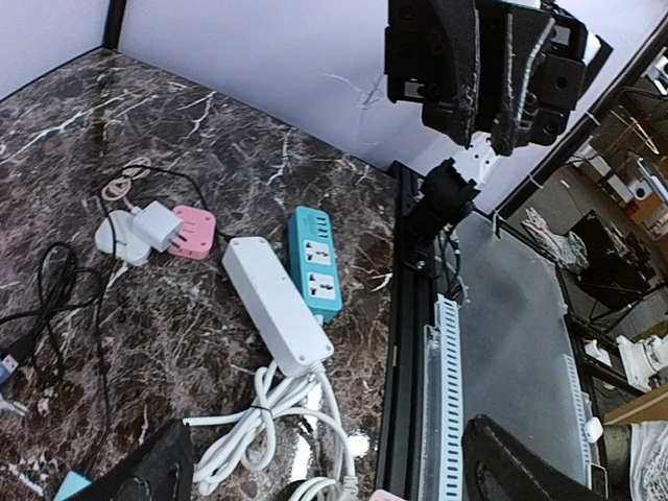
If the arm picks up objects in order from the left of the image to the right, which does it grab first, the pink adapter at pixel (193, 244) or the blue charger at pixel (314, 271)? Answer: the pink adapter
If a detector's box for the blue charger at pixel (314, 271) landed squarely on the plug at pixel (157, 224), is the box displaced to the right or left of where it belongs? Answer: left
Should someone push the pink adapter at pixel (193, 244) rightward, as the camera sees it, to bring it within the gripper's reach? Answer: yes
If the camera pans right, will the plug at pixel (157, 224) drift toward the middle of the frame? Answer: no
